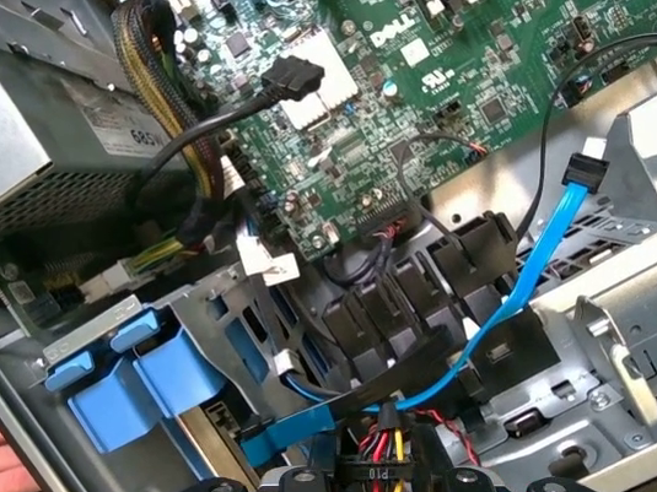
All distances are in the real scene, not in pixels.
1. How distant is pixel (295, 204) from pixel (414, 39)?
12.1 centimetres
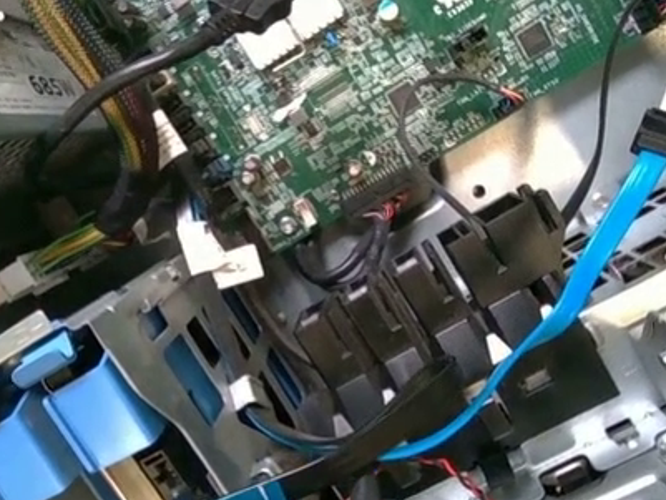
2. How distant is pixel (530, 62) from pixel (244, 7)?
13.4 centimetres
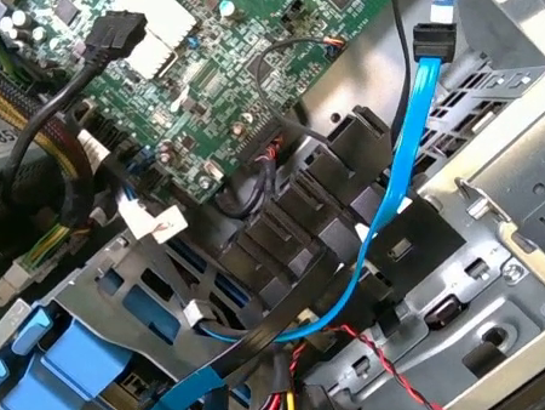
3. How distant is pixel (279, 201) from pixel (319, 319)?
5.6 centimetres
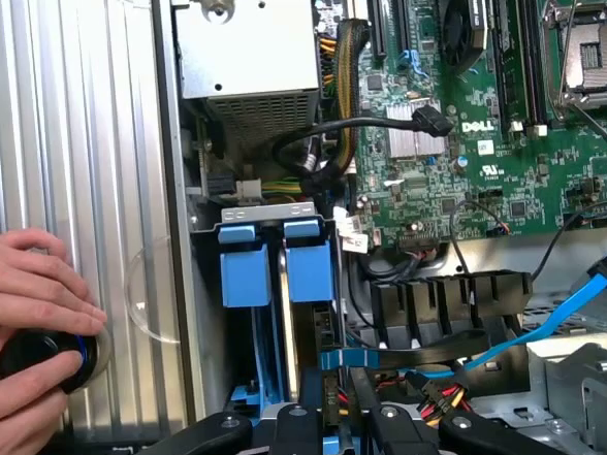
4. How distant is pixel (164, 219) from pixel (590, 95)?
37.5 centimetres
